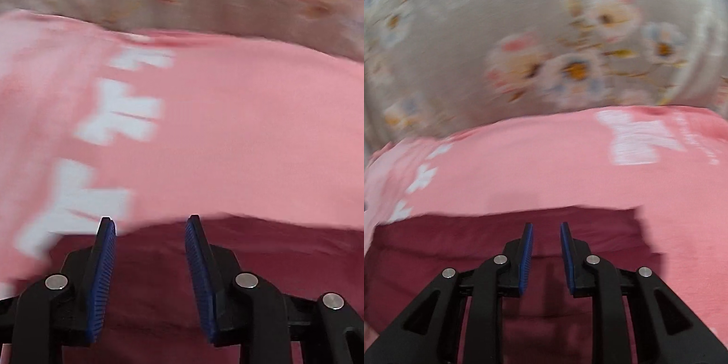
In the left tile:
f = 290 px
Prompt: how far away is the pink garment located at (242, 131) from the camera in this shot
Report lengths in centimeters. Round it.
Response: 36 cm

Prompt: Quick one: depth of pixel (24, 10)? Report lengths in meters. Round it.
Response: 0.42 m

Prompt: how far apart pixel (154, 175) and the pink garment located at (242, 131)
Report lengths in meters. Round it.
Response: 0.13 m

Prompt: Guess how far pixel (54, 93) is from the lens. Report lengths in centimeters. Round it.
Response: 34 cm

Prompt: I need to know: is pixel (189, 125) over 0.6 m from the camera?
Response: no

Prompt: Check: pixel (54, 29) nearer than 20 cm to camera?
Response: no

